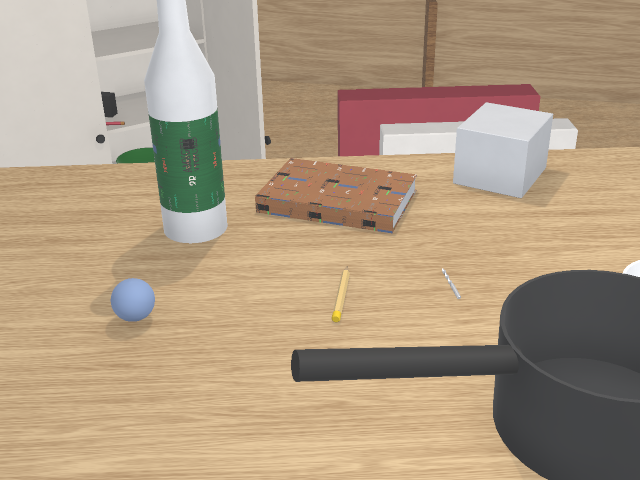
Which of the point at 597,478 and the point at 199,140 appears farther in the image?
the point at 199,140

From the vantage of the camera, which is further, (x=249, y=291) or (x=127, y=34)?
(x=127, y=34)

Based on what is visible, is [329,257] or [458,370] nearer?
[458,370]

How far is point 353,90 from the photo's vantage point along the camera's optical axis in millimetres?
2601

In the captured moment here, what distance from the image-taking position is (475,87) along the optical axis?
8.549 feet

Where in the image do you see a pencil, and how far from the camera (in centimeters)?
(340, 295), 81.1 centimeters

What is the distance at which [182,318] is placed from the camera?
31.31 inches

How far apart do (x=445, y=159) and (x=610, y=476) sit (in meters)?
0.61

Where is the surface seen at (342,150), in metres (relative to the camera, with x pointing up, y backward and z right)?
(0.292, -2.598, 0.073)

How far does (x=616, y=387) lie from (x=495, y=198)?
0.37 metres

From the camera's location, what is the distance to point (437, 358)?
568 mm

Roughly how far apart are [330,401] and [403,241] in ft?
0.94

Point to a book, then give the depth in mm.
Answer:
[337,194], 978 mm

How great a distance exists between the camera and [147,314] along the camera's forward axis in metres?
0.78

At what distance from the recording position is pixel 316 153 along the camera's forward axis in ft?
11.25

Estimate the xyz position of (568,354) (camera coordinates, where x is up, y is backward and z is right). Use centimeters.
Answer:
(-10.4, -72.2, 22.6)

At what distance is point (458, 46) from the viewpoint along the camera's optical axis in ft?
12.97

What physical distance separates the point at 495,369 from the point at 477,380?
4.98 inches

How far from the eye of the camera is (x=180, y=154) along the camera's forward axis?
0.87m
